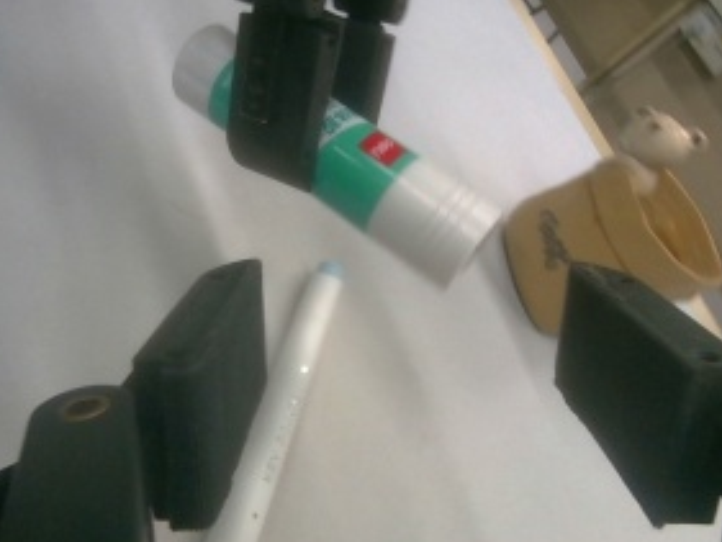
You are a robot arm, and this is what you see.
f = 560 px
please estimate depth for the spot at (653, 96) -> 1566 millimeters.
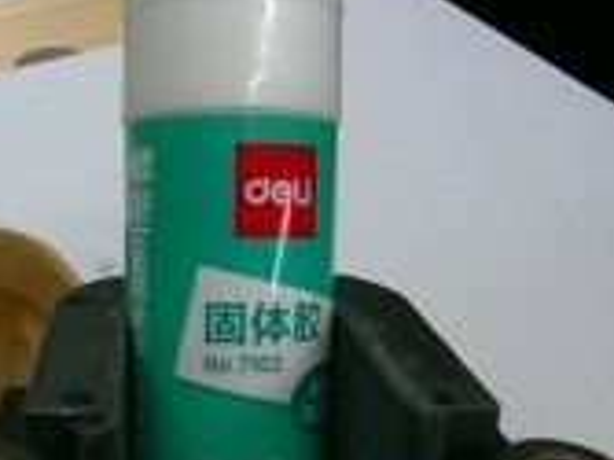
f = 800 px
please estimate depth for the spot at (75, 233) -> 290 millimeters.
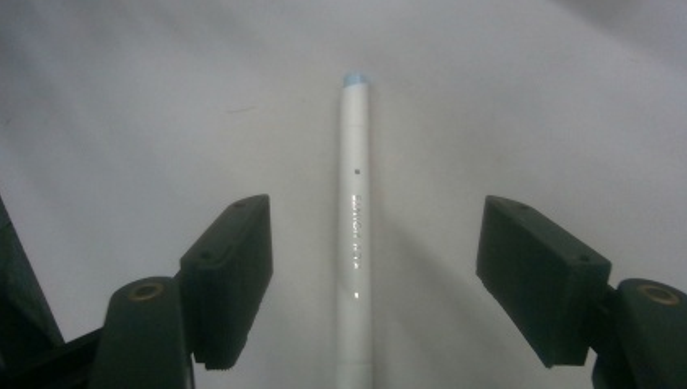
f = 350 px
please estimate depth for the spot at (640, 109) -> 147 millimeters.
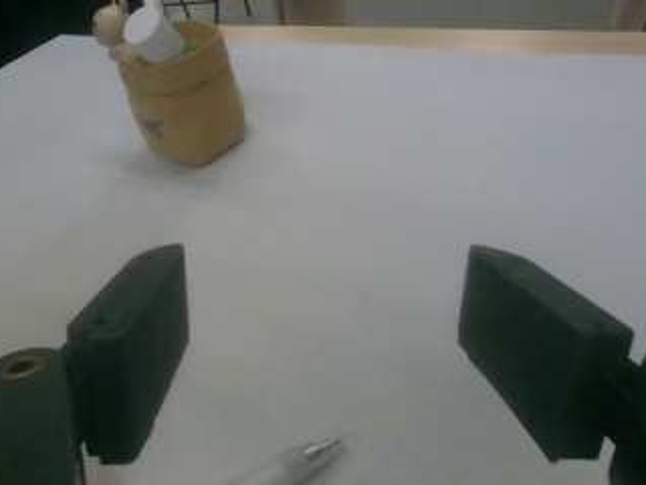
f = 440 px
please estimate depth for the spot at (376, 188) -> 271 millimeters.
